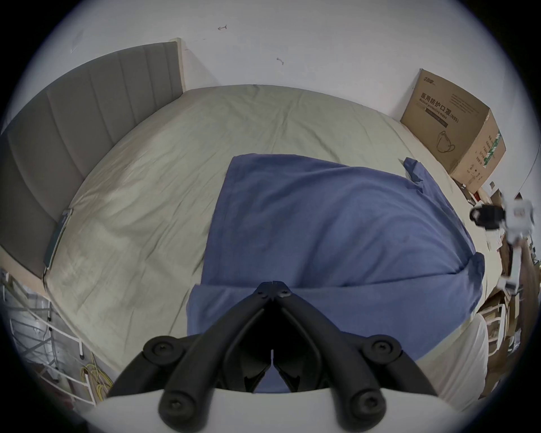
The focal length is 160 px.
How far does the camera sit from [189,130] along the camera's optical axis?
347 millimetres

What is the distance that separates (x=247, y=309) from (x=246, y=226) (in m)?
0.133

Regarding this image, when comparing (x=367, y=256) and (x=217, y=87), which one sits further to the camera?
(x=217, y=87)

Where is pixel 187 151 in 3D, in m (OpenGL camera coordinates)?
(-0.175, 0.139, -0.291)

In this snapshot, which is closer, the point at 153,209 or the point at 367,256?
the point at 367,256

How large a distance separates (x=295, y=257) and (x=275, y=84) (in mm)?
979

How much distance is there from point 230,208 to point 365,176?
25.4 cm

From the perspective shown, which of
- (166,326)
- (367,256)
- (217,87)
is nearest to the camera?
(166,326)

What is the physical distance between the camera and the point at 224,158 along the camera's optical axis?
0.280 metres

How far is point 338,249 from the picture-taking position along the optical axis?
0.189 metres

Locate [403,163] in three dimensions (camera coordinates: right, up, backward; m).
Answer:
(0.396, 0.160, -0.353)

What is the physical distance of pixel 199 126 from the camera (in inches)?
14.14

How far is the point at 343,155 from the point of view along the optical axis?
1.053 ft

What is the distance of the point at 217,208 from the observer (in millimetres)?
213

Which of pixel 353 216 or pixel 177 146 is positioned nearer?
pixel 353 216

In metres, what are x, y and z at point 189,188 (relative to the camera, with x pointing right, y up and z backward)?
(-0.130, 0.046, -0.233)

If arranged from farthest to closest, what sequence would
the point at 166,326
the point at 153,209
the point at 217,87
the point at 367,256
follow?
the point at 217,87 → the point at 153,209 → the point at 367,256 → the point at 166,326

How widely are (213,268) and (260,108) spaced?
19.72 inches

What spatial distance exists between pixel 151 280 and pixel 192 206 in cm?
11.7

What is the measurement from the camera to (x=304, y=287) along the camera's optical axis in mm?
162

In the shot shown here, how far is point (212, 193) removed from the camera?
23.0 centimetres

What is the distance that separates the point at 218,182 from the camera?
0.243 m

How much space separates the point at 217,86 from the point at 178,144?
718 millimetres
